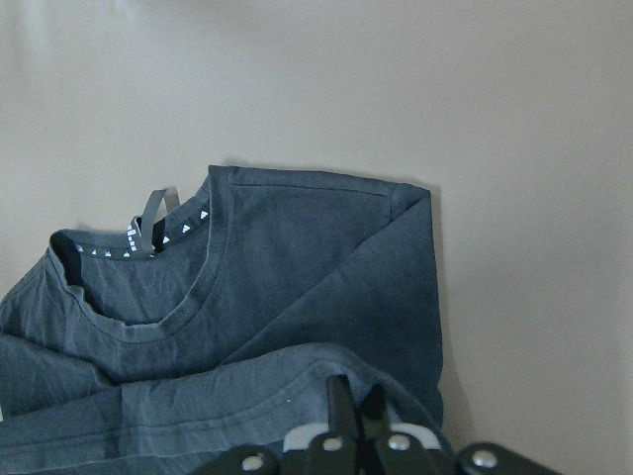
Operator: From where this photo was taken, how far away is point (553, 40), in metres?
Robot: 0.248 m
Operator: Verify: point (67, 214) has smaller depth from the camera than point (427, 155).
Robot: nope
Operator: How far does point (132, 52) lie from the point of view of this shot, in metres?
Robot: 0.410 m
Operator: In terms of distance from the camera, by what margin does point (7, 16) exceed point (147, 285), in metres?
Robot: 0.114 m
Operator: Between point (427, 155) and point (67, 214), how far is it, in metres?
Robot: 0.355 m
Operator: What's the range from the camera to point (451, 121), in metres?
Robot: 0.274 m
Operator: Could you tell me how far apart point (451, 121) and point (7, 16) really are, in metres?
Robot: 0.512 m
